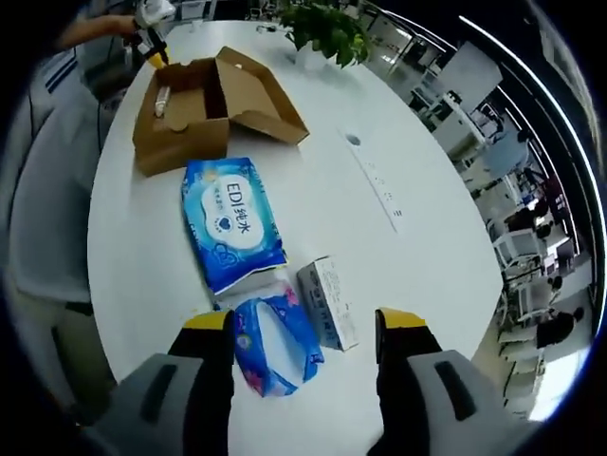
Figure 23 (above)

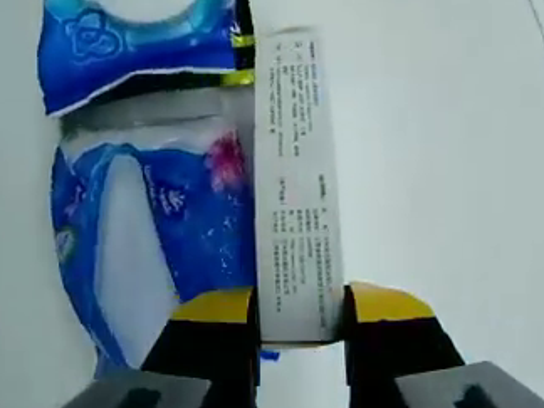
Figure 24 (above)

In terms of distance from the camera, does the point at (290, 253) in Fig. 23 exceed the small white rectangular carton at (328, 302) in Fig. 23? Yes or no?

yes

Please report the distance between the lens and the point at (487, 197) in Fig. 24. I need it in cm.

Looks like 20.2 cm.

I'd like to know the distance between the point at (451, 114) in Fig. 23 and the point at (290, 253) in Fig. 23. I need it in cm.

They're about 314.1 cm apart.

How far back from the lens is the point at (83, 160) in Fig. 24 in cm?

14.0 cm or so.

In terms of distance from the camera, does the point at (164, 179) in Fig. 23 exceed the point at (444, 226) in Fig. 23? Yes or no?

no

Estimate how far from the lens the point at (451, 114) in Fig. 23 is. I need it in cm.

Approximately 194.9 cm.

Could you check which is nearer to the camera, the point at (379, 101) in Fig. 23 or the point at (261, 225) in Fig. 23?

That's the point at (261, 225) in Fig. 23.

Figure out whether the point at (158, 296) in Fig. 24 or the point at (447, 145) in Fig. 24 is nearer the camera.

The point at (158, 296) in Fig. 24 is closer to the camera.

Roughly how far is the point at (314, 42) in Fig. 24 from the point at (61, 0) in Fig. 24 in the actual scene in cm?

The distance is about 13.5 cm.

